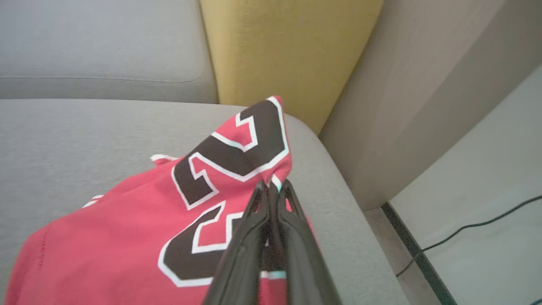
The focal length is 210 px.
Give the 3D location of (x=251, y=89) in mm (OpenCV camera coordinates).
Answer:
(-43, -175, 457)

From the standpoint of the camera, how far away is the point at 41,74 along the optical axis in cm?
38.0

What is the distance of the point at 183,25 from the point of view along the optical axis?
676 mm

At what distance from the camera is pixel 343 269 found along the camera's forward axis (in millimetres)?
230

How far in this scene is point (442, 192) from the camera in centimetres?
61.9

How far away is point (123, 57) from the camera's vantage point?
0.457m

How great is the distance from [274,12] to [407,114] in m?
0.319

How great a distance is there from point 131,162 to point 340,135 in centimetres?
48.9

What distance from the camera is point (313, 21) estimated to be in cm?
36.8

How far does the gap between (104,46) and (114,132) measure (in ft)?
1.096

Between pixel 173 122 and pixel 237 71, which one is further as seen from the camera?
pixel 237 71

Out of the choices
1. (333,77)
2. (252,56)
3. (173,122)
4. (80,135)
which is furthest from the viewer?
(333,77)

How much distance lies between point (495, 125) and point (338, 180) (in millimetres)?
487

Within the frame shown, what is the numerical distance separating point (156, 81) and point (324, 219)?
452 millimetres

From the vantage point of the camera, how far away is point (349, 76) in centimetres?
50.4

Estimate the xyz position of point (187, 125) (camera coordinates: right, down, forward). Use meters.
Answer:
(-0.135, -0.071, 0.336)

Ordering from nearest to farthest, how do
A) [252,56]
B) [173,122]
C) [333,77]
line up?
[173,122], [252,56], [333,77]

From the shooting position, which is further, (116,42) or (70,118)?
(116,42)

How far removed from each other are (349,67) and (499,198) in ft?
1.633

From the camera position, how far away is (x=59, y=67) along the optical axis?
39.7 centimetres

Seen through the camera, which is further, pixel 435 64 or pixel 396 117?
pixel 396 117

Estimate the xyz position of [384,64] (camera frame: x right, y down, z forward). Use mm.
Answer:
(236, -219, 428)

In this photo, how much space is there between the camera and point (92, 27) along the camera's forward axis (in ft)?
1.650
